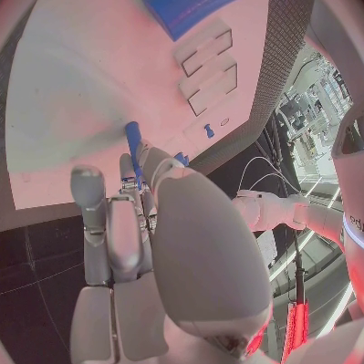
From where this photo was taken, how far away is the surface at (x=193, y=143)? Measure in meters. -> 0.27 meters from the camera.
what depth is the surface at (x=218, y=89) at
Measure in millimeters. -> I'd say 134 millimeters.
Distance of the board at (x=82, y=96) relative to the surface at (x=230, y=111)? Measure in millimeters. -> It comes to 243 millimeters.
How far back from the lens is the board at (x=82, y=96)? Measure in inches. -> 3 inches or so.
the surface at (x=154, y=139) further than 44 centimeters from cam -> No.
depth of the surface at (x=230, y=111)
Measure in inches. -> Maybe 9 inches.
